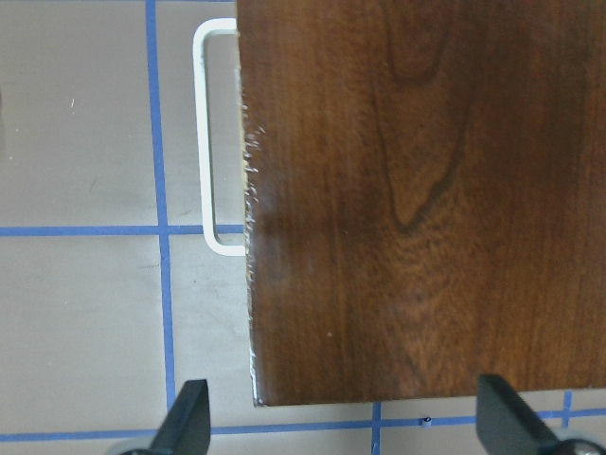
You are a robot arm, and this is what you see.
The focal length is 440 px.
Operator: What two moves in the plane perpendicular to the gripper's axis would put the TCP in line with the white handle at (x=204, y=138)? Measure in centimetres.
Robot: Left: 12.2 centimetres / up: 11.8 centimetres.
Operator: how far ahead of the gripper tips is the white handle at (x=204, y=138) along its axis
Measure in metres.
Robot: 0.318 metres.
